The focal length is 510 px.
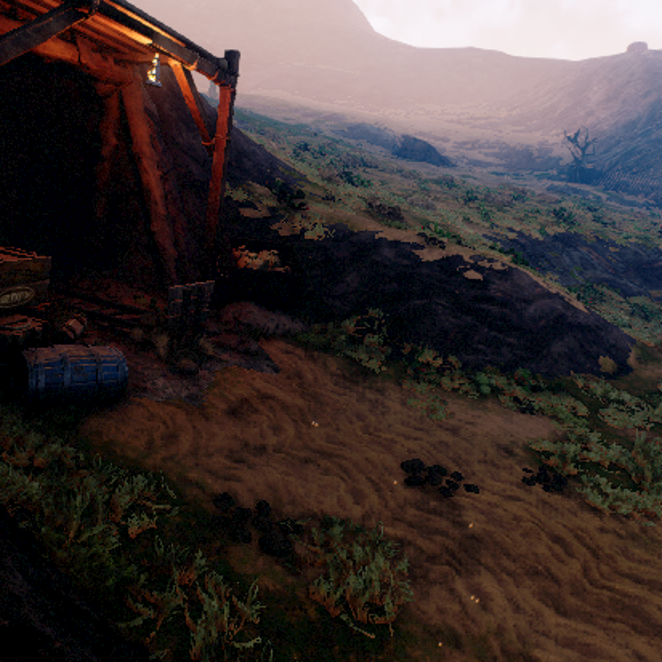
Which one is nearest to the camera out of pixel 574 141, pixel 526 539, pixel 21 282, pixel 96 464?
pixel 96 464

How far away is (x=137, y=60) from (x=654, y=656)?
1049cm

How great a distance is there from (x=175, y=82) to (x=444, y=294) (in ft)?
28.2

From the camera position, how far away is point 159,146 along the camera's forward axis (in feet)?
33.4

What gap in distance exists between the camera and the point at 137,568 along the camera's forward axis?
355cm

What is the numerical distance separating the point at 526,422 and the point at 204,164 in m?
9.08

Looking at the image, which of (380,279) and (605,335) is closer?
(380,279)

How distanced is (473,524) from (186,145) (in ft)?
33.5

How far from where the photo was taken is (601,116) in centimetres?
7068

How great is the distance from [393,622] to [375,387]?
15.9ft

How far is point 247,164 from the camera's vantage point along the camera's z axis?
13998mm

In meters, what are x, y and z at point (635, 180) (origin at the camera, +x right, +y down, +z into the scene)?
(30.64, -15.46, 52.65)

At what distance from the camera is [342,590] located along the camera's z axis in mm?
3929

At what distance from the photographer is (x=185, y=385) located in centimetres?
656

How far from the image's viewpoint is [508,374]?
10.3m

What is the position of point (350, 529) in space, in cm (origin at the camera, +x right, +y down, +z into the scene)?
(15, 171, 478)

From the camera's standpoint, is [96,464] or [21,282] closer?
[96,464]

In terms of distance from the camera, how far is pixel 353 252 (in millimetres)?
11296

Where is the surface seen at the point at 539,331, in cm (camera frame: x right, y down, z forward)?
(440, -7, 1137)

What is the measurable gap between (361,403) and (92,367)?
3923 millimetres

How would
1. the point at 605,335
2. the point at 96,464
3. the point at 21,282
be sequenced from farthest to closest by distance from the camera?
the point at 605,335 > the point at 21,282 > the point at 96,464

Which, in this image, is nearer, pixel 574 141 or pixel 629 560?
pixel 629 560

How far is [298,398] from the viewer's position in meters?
7.27
